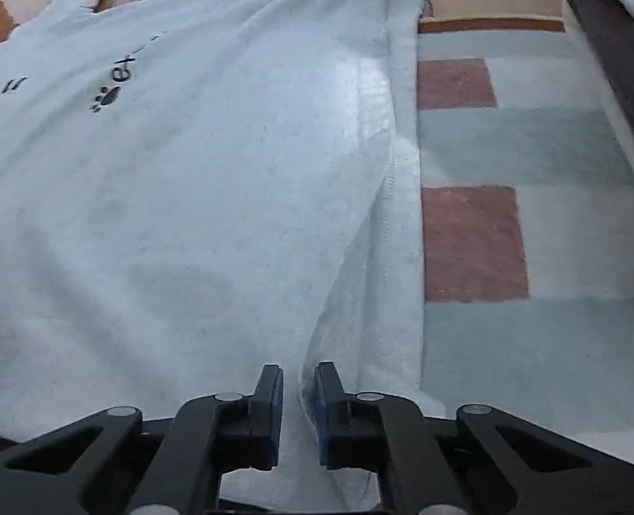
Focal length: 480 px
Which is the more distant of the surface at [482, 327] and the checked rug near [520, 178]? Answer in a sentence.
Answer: Between the checked rug near [520, 178] and the surface at [482, 327], the one that lies farther from the camera is the checked rug near [520, 178].
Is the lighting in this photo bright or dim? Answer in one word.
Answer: Dim
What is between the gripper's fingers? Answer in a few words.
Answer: A fold of pale cloth
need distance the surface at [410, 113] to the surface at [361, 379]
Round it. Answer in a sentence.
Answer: In the real scene, the surface at [410, 113] and the surface at [361, 379] are separated by 17 cm, point to point.
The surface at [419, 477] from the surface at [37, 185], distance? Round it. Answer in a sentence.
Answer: The real-world distance between the surface at [419, 477] and the surface at [37, 185] is approximately 38 cm.
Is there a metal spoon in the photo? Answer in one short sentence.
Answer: No, there is no metal spoon in view.
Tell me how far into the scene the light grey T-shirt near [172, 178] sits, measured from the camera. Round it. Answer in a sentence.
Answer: Along the camera's viewing axis, the light grey T-shirt near [172, 178] is 30 cm out.
